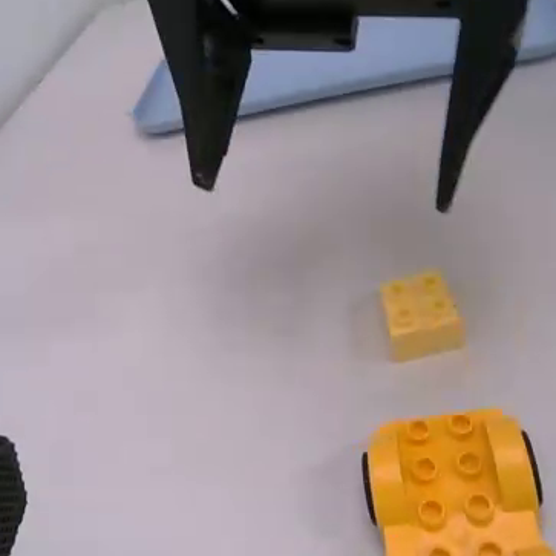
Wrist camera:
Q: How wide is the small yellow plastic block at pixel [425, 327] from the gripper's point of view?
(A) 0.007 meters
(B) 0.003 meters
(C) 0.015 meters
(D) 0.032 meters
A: (D) 0.032 meters
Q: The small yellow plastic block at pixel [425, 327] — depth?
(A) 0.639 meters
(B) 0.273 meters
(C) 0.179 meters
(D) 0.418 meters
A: (B) 0.273 meters
